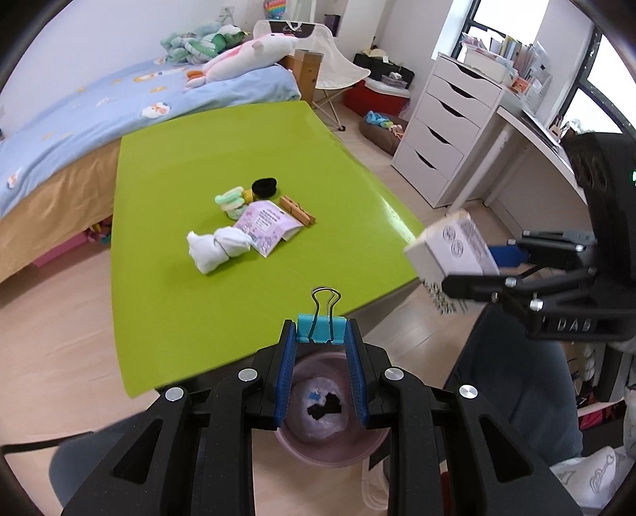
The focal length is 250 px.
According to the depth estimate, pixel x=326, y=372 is 20.1 inches from the camera.
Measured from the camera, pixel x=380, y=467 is 15.1 inches away.
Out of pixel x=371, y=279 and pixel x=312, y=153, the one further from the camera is pixel x=312, y=153.
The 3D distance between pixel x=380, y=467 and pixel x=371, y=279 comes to 16.8 inches.
